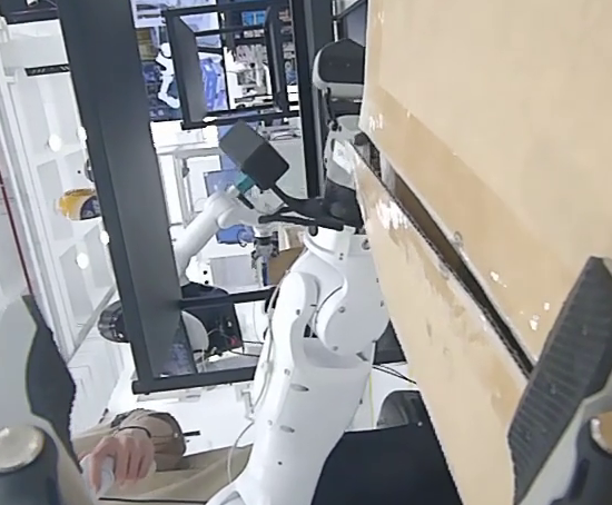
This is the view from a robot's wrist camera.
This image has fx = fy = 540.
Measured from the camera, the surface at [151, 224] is 962 mm away.
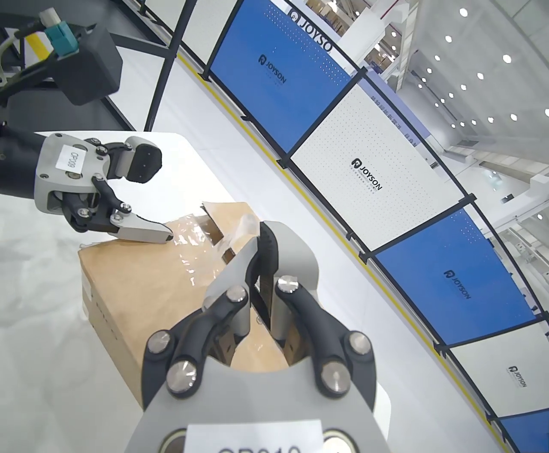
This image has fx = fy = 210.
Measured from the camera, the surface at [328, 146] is 2177 mm away.
